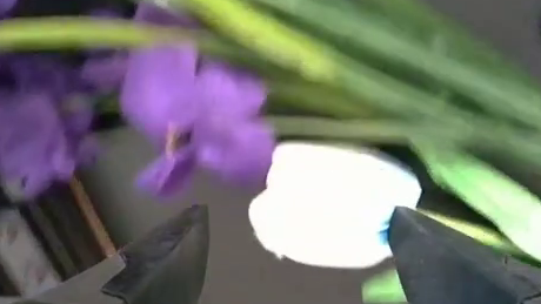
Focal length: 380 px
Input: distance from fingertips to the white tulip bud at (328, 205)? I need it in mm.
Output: approx. 16 millimetres
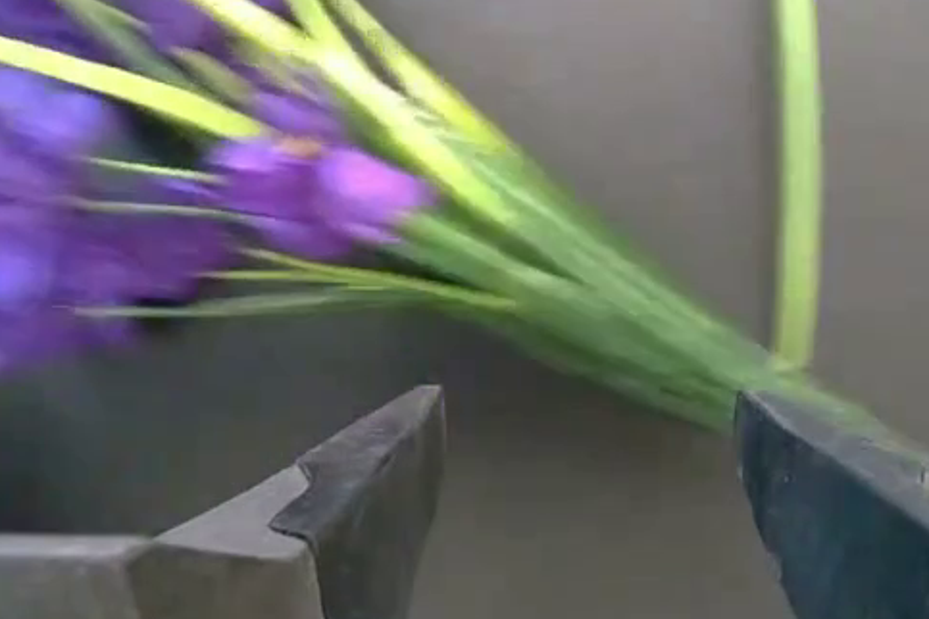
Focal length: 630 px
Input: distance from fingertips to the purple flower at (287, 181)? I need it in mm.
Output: approx. 71 millimetres
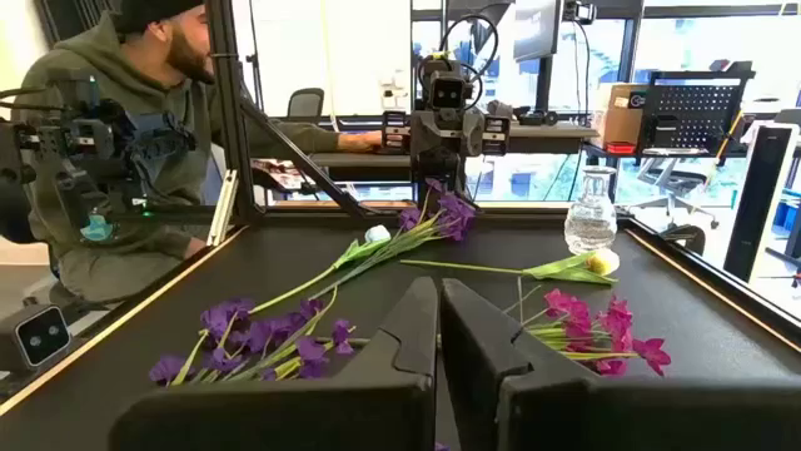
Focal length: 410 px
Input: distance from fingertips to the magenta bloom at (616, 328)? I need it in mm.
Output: approx. 336 millimetres
